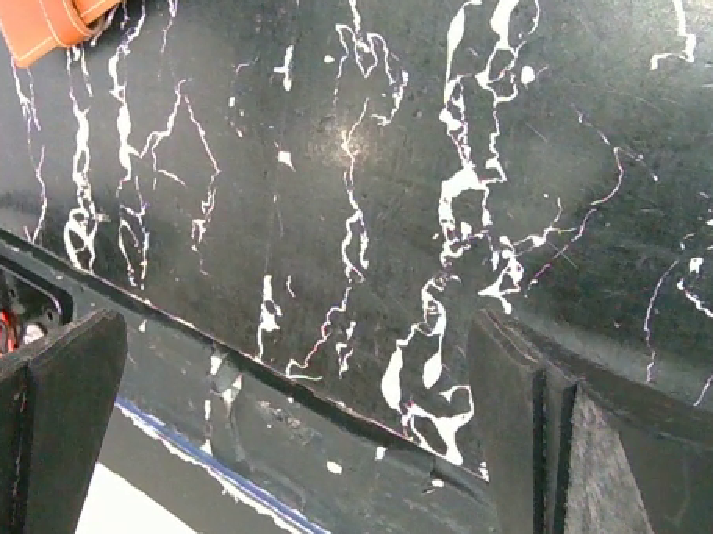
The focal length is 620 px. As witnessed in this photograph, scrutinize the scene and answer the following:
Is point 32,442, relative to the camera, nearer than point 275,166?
Yes

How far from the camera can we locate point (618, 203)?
7.23 inches

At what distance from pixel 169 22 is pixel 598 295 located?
7.89 inches

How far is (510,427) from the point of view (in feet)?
0.39

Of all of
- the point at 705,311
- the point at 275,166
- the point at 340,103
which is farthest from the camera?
the point at 275,166

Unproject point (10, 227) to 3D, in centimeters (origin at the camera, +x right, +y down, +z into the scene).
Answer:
(-21.3, -2.4, 36.6)

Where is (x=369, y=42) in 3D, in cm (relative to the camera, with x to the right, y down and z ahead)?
(0.4, -7.7, 21.0)

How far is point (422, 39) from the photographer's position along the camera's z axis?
0.658 ft

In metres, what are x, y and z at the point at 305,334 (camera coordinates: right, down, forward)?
(-0.022, 0.029, 0.263)

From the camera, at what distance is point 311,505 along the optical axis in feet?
0.96

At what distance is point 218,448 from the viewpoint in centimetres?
32.0

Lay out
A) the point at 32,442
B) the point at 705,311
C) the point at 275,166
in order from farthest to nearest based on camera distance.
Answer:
1. the point at 275,166
2. the point at 705,311
3. the point at 32,442

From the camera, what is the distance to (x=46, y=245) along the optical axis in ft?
1.15

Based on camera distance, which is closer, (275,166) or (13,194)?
(275,166)

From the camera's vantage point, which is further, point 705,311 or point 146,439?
point 146,439

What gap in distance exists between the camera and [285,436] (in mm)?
291

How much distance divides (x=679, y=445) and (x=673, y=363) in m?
0.14

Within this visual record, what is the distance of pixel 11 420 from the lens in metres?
0.09

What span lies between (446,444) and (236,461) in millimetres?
126

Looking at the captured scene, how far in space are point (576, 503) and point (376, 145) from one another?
0.15 meters

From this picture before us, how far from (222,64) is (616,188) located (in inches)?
6.18

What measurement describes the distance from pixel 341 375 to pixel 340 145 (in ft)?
0.31

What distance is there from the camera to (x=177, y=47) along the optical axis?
0.841 feet
